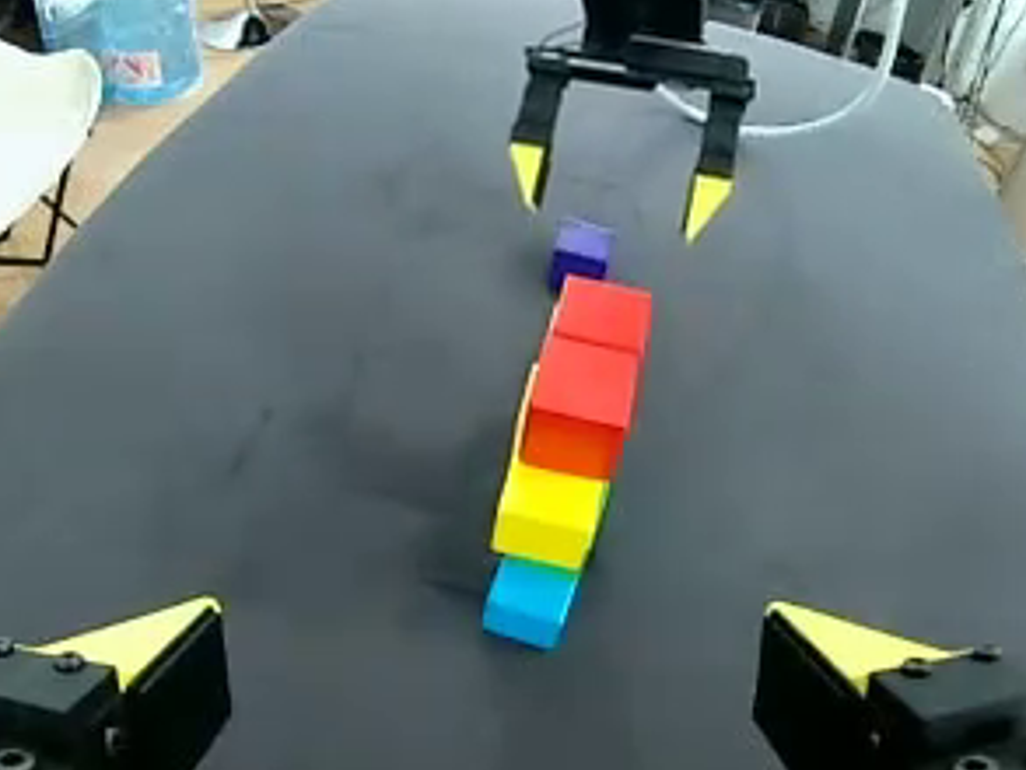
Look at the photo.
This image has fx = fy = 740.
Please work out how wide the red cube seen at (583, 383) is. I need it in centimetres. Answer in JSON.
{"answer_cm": 3.0}

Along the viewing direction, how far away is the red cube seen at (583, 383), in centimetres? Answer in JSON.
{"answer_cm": 22.3}

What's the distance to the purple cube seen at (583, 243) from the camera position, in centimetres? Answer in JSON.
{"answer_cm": 41.9}

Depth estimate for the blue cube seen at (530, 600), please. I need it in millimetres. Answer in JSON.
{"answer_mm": 264}

